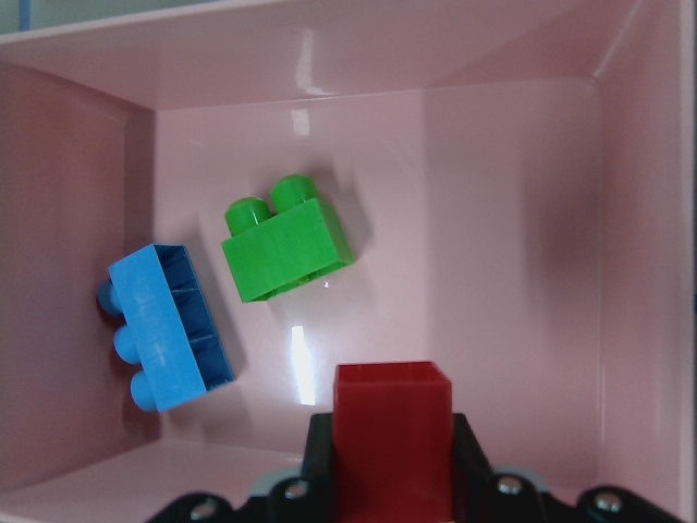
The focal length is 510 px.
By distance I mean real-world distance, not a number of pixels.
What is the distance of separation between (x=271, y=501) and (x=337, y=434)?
3.3 centimetres

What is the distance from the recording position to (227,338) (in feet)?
1.088

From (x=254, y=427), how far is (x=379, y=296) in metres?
0.119

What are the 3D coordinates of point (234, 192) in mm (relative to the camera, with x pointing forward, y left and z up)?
(329, 75, 45)

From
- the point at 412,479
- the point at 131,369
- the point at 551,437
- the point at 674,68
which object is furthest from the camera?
the point at 131,369

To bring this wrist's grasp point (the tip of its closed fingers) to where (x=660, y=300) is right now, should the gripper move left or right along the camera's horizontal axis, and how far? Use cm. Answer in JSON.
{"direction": "right", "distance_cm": 10.6}

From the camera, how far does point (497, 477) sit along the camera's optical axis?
11.3 cm

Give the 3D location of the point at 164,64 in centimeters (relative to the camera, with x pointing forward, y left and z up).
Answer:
(27.0, 9.9, 10.5)

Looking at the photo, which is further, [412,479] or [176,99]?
[176,99]

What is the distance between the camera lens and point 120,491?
27.4 centimetres

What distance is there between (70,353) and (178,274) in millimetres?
79

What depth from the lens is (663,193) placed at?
189mm

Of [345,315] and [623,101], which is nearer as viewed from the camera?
[623,101]

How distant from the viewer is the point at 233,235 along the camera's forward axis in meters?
0.300

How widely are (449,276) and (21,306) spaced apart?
9.43 inches

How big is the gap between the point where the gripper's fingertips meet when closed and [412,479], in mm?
33

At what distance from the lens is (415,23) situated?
0.221m

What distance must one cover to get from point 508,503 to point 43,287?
283 millimetres

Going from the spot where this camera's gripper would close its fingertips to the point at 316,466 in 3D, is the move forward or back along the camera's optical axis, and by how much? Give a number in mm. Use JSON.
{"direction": "back", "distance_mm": 39}

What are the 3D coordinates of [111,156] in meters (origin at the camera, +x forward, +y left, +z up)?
(0.342, 0.162, 0.071)

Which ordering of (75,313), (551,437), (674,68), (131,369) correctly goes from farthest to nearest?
(131,369) → (75,313) → (551,437) → (674,68)

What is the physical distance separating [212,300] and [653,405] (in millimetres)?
253

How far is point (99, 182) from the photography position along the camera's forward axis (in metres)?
0.333

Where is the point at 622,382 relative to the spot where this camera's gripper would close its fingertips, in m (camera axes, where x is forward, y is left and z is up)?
(0.078, -0.116, 0.000)

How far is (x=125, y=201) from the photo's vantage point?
1.153ft

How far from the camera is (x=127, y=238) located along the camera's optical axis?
0.351m

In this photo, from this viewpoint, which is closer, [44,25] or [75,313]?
[75,313]
